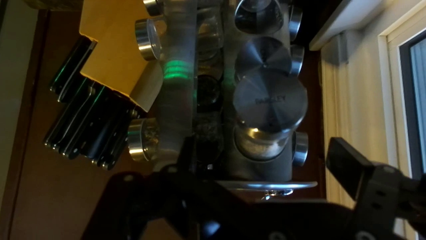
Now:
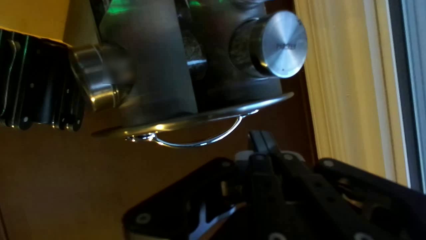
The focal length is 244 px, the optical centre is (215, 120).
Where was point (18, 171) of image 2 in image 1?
[42, 194]
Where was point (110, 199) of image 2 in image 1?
out of view
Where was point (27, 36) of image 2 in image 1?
[103, 86]
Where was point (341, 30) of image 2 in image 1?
[363, 137]
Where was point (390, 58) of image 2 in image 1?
[407, 172]
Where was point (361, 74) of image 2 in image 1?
hidden
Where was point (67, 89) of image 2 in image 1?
[115, 132]
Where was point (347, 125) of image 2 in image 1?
hidden
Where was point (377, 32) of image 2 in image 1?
[395, 146]
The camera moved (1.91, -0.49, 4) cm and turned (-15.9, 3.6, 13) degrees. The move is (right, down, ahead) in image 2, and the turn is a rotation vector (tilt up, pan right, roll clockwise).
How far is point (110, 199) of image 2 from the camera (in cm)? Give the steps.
Match in image 1: out of view, so can't triangulate
Depth by eye ≈ 44.2 cm
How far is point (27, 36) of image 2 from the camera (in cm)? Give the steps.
Match in image 1: (103, 86)
Lens distortion: small
Without the rotation = (103, 86) rotated by (15.9, -3.6, -13) degrees = (62, 42)
Disparity in x = 62 - 27 = 35 px
Pixels from centre = 62 - 215 = -153 px
Depth = (focal length × move right - pixels from centre × move ahead) / disparity = (244 × 1.91 - (-153) × 4) / 35 = (466.04 - (-612)) / 35 = 1078.04 / 35 = 30.8 cm
